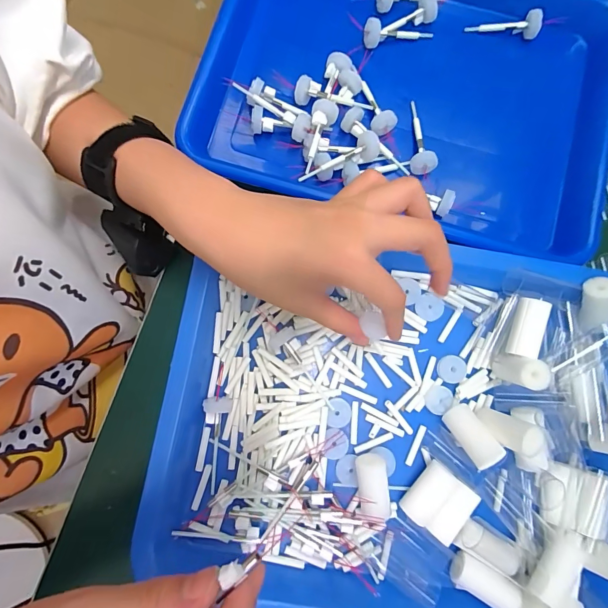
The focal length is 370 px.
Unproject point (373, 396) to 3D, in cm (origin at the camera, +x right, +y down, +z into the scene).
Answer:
(5.2, 6.9, 27.7)

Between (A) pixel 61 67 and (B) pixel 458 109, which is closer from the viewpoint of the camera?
(A) pixel 61 67

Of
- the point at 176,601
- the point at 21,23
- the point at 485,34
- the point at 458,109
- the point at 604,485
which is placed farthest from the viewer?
the point at 458,109

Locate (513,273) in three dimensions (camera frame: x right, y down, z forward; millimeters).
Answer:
(154, -22, 269)

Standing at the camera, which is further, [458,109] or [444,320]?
[458,109]

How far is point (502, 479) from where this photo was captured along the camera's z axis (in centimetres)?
25.9

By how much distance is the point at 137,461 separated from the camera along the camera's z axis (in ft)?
0.89

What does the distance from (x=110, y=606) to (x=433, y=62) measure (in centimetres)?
44.6

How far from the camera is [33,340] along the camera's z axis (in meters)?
0.22

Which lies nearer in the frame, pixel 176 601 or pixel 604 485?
pixel 176 601

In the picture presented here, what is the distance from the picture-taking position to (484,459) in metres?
0.24

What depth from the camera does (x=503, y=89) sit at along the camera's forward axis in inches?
14.16

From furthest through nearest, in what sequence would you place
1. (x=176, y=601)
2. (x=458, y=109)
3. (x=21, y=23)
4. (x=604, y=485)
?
1. (x=458, y=109)
2. (x=604, y=485)
3. (x=21, y=23)
4. (x=176, y=601)

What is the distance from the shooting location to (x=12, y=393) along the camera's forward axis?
23.4 cm

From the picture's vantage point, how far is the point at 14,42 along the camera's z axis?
0.752 feet

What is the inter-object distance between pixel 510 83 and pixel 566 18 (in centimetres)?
5.8

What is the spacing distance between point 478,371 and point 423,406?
0.05 meters

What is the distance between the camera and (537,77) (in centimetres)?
34.8

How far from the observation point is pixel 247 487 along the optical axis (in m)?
0.26

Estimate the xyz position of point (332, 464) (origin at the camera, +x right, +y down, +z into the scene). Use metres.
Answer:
(0.021, 0.117, 0.269)

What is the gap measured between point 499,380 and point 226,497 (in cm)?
21.8

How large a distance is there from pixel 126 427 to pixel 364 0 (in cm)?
40.8

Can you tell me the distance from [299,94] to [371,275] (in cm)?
19.6
